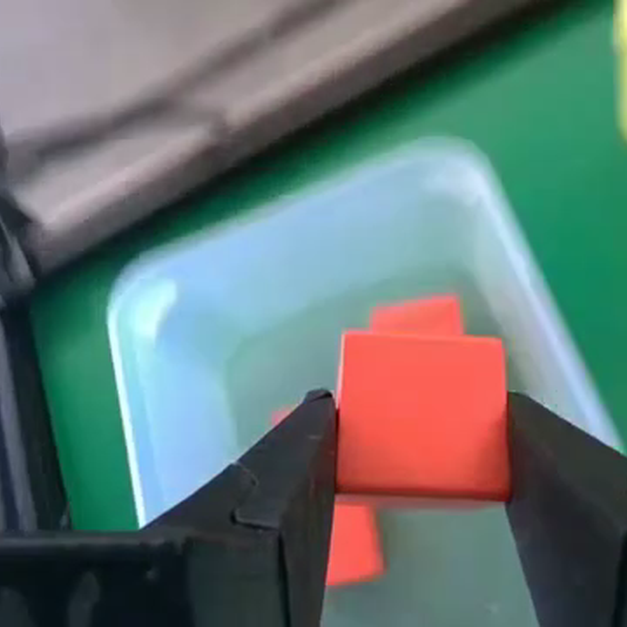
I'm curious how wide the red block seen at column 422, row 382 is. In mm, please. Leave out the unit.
28
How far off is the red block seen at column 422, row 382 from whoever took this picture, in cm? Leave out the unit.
9.7
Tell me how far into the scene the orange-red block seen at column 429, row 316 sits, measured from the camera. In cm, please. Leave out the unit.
19.3
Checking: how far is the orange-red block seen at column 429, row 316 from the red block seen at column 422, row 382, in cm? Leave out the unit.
9.7
